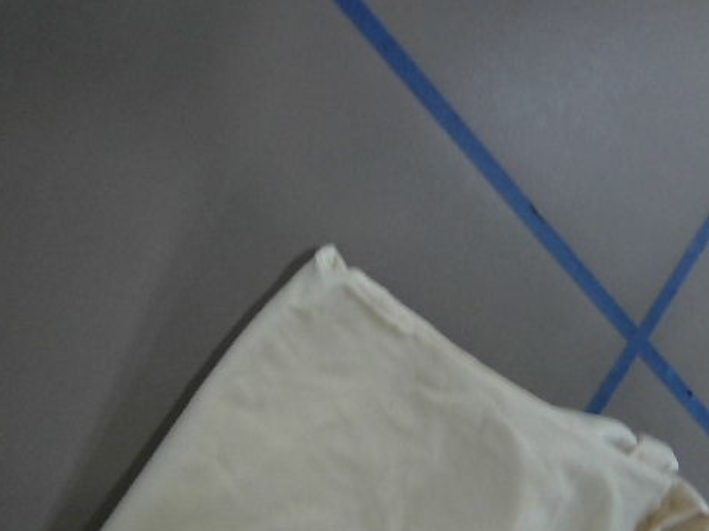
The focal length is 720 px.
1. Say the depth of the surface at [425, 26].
In this image, the depth of the surface at [425, 26] is roughly 30.7 cm.
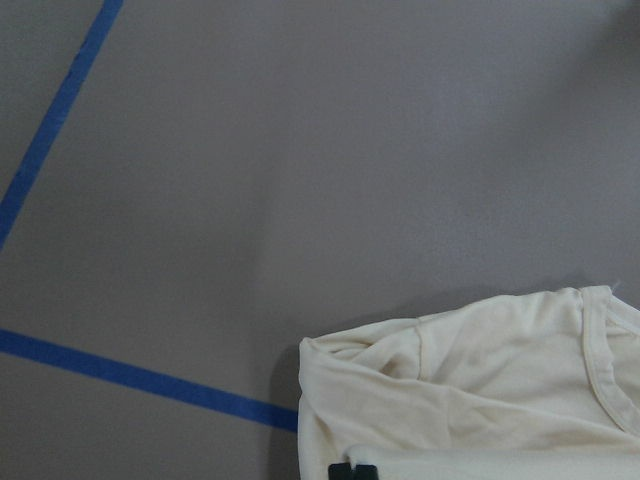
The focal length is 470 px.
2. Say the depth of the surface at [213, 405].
In this image, the depth of the surface at [213, 405] is roughly 23.4 cm.
